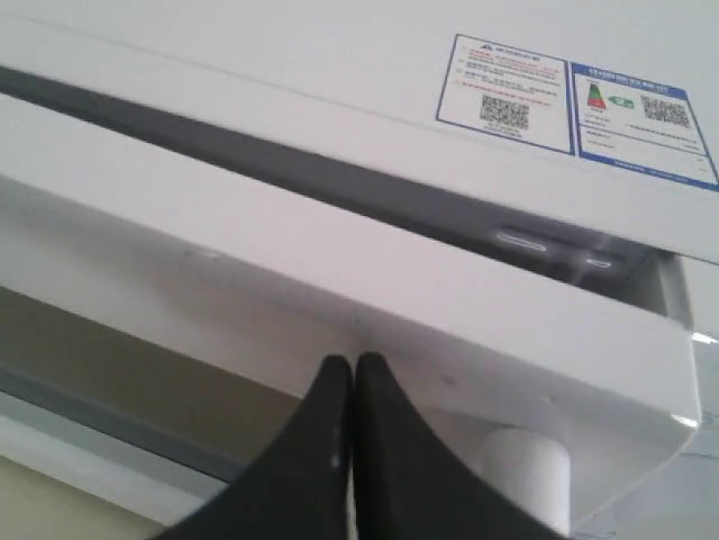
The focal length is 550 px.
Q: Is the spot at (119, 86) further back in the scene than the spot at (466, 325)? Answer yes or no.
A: yes
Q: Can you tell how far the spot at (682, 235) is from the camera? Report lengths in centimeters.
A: 15.4 centimeters
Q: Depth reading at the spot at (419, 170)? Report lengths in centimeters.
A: 15.7 centimeters
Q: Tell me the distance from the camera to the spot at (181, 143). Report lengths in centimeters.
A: 16.6 centimeters
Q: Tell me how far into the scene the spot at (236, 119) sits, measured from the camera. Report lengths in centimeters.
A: 16.2 centimeters
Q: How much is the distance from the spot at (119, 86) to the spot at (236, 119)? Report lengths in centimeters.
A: 3.6 centimeters
